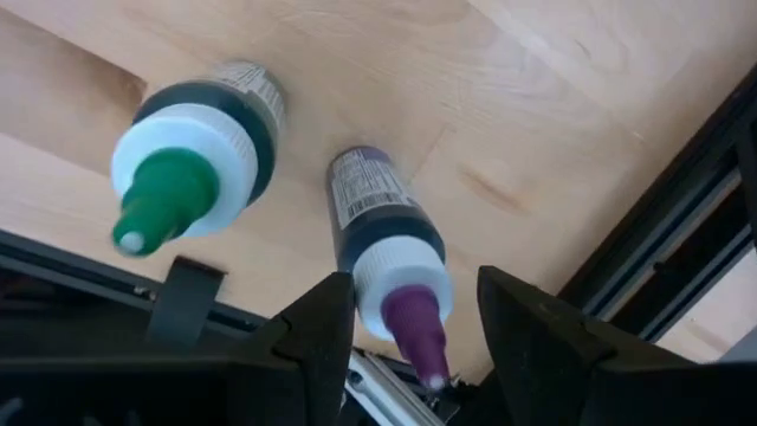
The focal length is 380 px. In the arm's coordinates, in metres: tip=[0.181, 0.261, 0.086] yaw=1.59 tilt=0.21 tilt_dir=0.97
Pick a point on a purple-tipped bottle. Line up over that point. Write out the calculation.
Purple-tipped bottle: at (379, 225)
Spot straight below the gripper: (417, 281)
Offset right in the picture ~ -0.010 m
Offset up in the picture ~ 0.015 m
Picture right, in the arm's axes = (cos(yaw), sin(yaw)) = (cos(1.59), sin(1.59)) = (-0.019, 1.000)
Picture up, in the arm's axes = (-sin(yaw), cos(yaw)) = (-1.000, -0.019)
Move = offset right * picture right + offset up * picture up = -0.010 * (-0.019, 1.000) + 0.015 * (-1.000, -0.019) = (-0.015, -0.010) m
New position = tip + move = (0.181, 0.261) + (-0.015, -0.010) = (0.166, 0.251) m
Distance to move = sqrt((-0.015)**2 + (-0.010)**2) = 0.018 m
Already lined up (within 0.02 m)? 0.018 < 0.02, so yes
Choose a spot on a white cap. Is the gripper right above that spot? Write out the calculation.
White cap: at (402, 278)
Spot straight below the gripper: (417, 281)
Offset right in the picture ~ -0.007 m
Offset up in the picture ~ 0.011 m
Picture right, in the arm's axes = (cos(yaw), sin(yaw)) = (cos(1.59), sin(1.59)) = (-0.019, 1.000)
Picture up, in the arm's axes = (-sin(yaw), cos(yaw)) = (-1.000, -0.019)
Move = offset right * picture right + offset up * picture up = -0.007 * (-0.019, 1.000) + 0.011 * (-1.000, -0.019) = (-0.011, -0.007) m
New position = tip + move = (0.181, 0.261) + (-0.011, -0.007) = (0.170, 0.254) m
Distance to move = sqrt((-0.011)**2 + (-0.007)**2) = 0.013 m
Lined up (within 0.02 m)? 0.013 < 0.02, so yes
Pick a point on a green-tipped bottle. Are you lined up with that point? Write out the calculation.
Green-tipped bottle: at (189, 154)
Spot straight below the gripper: (417, 281)
Offset right in the picture ~ -0.050 m
Offset up in the picture ~ 0.042 m
Picture right, in the arm's axes = (cos(yaw), sin(yaw)) = (cos(1.59), sin(1.59)) = (-0.019, 1.000)
Picture up, in the arm's axes = (-sin(yaw), cos(yaw)) = (-1.000, -0.019)
Move = offset right * picture right + offset up * picture up = -0.050 * (-0.019, 1.000) + 0.042 * (-1.000, -0.019) = (-0.041, -0.051) m
New position = tip + move = (0.181, 0.261) + (-0.041, -0.051) = (0.140, 0.210) m
Distance to move = sqrt((-0.041)**2 + (-0.051)**2) = 0.065 m
Lined up (within 0.02 m)? 0.065 >= 0.02, so no
